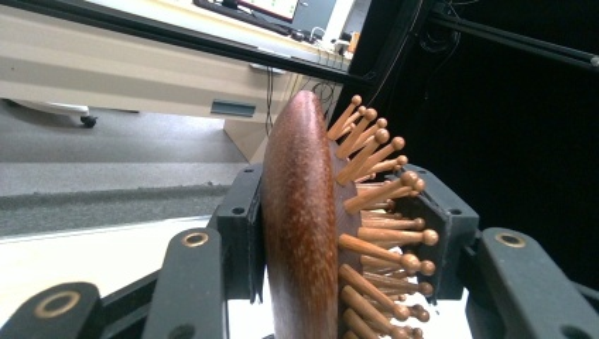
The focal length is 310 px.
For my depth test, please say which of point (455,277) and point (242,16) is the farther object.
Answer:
Point (242,16) lies farther out.
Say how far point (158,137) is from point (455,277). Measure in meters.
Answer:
Roughly 1.81m in a straight line.
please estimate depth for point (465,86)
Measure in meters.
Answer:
That's 1.22m.
